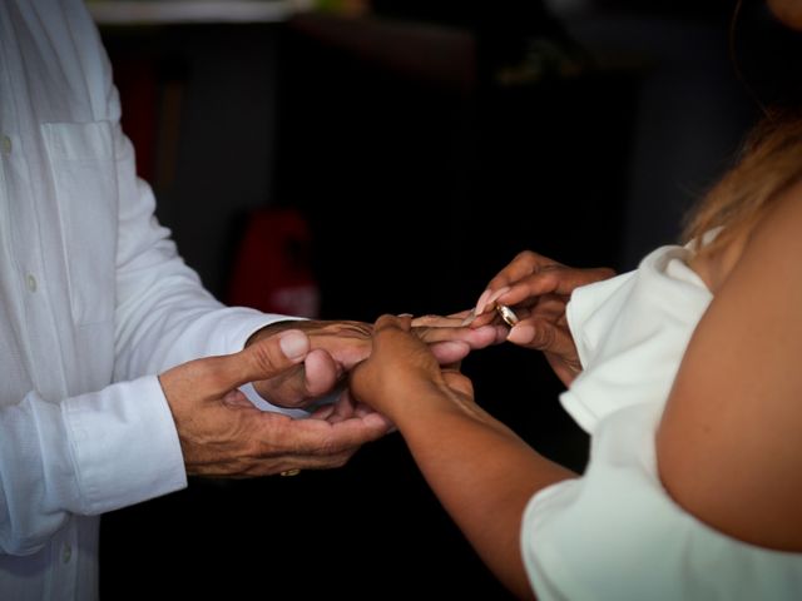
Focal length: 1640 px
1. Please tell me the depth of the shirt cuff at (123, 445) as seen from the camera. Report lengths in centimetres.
About 134.0 cm
